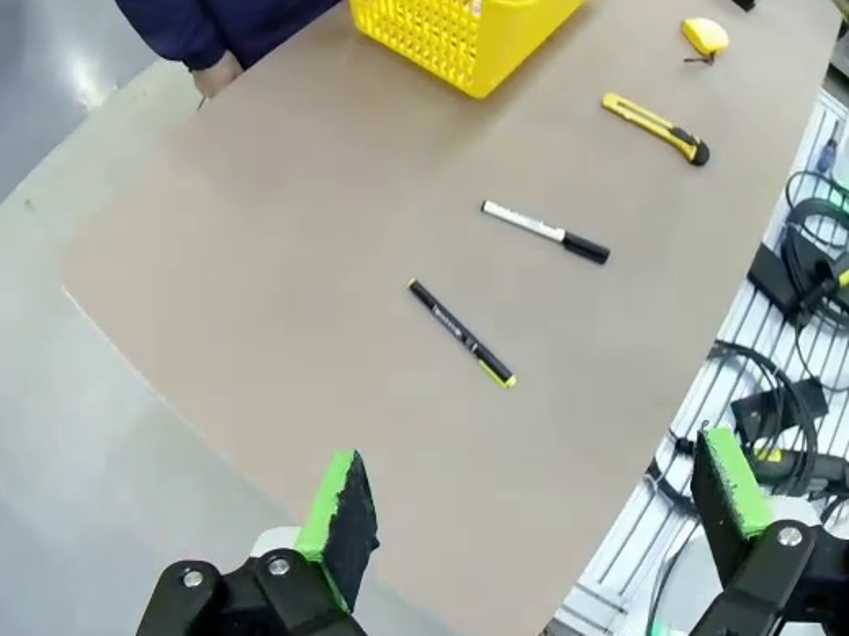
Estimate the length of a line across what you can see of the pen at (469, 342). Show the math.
Physical size ~ 13.3 cm
Edge pixels: (410, 283), (513, 386)
Apparent size = sqrt((513 - 410)**2 + (386 - 283)**2) = 146 px
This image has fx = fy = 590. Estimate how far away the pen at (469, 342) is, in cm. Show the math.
Distance = focal length * physical size / apparent size = 590 * 13.3 / 146 = 53.7 cm
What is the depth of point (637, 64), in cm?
72.8
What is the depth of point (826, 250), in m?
0.843
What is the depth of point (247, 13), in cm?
74.7
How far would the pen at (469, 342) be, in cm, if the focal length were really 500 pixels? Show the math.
Distance = focal length * physical size / apparent size = 500 * 13.3 / 146 = 45.5 cm
